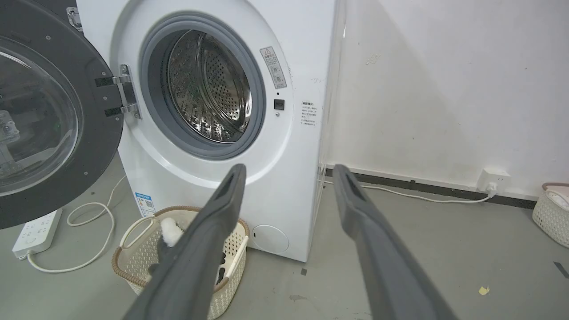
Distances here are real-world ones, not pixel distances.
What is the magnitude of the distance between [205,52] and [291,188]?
52.3cm

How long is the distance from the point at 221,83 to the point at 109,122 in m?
0.385

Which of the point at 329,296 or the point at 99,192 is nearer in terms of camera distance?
the point at 329,296

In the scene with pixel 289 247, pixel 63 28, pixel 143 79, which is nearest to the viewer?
pixel 63 28

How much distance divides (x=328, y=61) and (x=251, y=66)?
156 mm

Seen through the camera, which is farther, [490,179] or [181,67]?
[490,179]

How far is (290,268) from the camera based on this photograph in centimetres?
65.0

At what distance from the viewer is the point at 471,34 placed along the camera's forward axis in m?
0.701

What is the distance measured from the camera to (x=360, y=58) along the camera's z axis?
829 millimetres

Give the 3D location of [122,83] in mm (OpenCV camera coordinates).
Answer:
(-405, -187, 541)

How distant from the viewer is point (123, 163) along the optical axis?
26.44 inches

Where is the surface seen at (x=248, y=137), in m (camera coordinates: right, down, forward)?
(-0.080, -0.048, 0.518)

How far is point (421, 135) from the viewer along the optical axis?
2.909 feet

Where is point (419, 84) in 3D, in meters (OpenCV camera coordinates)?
(0.520, -0.277, 0.810)

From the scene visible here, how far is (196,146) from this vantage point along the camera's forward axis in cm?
59.4

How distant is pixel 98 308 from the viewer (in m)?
0.524

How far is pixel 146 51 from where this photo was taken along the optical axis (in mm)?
501

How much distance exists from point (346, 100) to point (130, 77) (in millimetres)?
753

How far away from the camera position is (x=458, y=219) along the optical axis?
2.732 ft

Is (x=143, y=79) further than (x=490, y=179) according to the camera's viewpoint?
No

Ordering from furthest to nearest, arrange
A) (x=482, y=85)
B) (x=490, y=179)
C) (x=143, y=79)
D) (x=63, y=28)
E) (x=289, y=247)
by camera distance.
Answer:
(x=490, y=179), (x=482, y=85), (x=289, y=247), (x=143, y=79), (x=63, y=28)

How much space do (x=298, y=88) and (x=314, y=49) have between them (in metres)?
0.072

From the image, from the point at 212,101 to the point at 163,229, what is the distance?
0.462m
